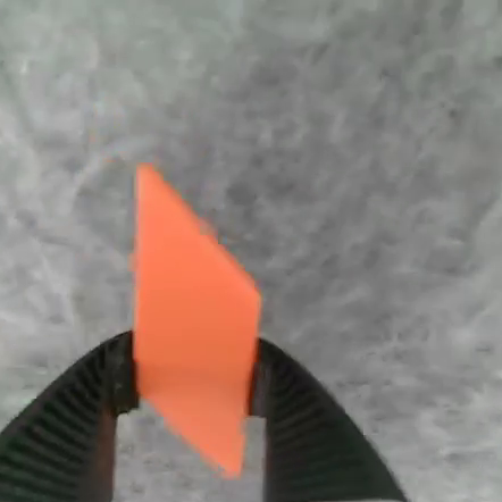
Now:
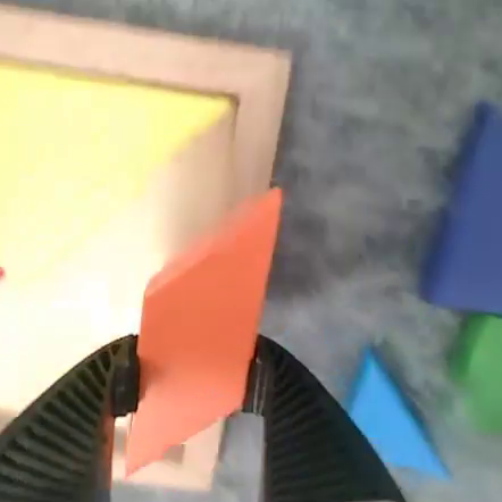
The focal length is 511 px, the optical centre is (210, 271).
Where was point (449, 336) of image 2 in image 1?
out of view
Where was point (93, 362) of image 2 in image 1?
on the gripper
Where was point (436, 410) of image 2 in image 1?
out of view
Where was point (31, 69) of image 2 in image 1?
out of view
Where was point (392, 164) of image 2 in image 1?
out of view
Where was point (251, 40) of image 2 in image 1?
out of view
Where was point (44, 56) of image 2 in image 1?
out of view
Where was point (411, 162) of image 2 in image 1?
out of view
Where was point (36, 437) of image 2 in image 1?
on the gripper
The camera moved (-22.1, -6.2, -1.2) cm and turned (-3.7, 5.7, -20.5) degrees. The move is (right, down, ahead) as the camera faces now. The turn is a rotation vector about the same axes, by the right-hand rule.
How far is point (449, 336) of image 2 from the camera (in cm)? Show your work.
In image 1: out of view, so can't triangulate
Estimated depth ~ 14.2 cm
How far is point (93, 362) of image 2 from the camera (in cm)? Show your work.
In image 1: it moves with the camera, so can't triangulate
Estimated depth ~ 11.2 cm
